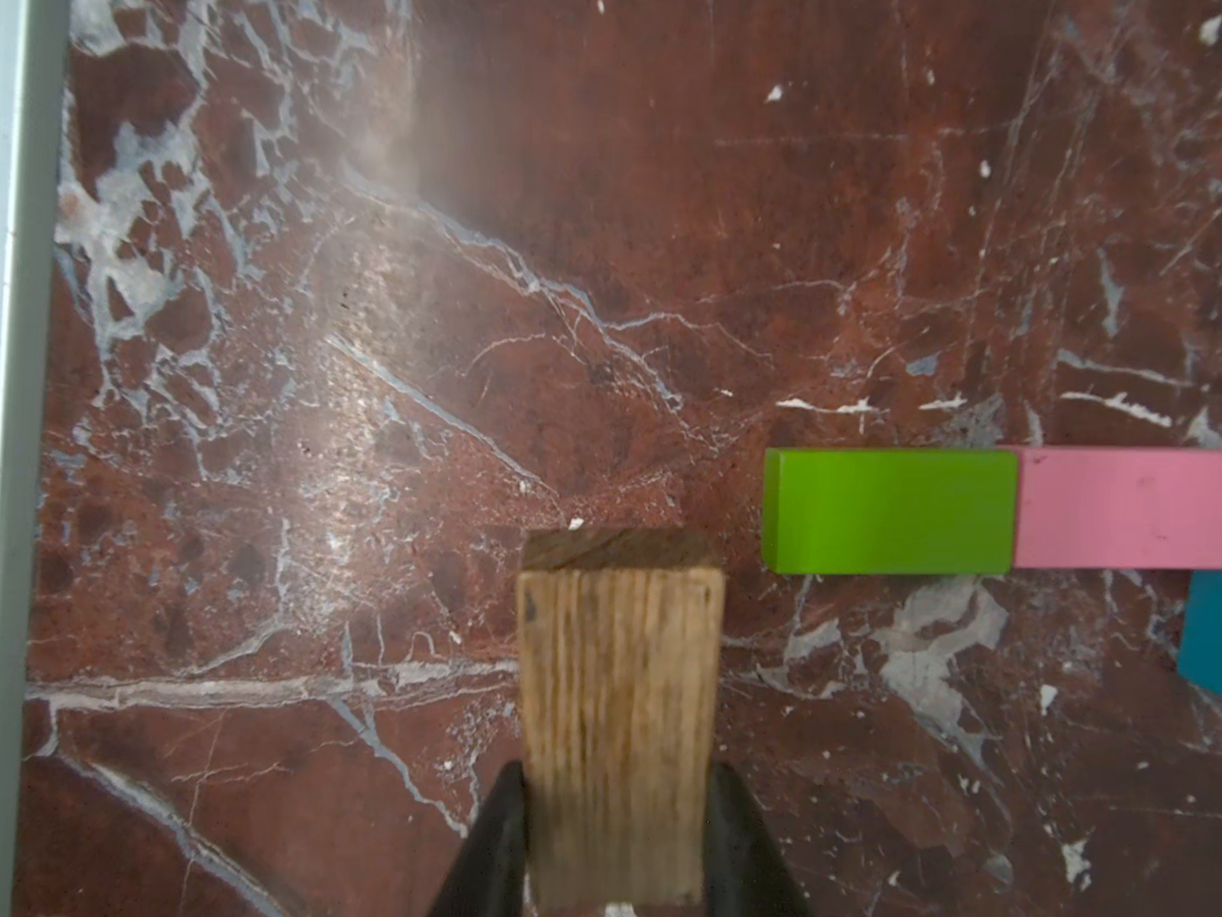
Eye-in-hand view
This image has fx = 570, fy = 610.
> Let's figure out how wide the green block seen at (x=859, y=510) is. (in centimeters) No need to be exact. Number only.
3
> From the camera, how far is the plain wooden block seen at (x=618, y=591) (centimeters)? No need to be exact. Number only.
8
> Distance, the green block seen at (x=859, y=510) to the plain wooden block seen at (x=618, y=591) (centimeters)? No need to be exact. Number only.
9
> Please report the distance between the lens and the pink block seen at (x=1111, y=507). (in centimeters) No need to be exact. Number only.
14
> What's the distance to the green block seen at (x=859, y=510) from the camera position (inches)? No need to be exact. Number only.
6
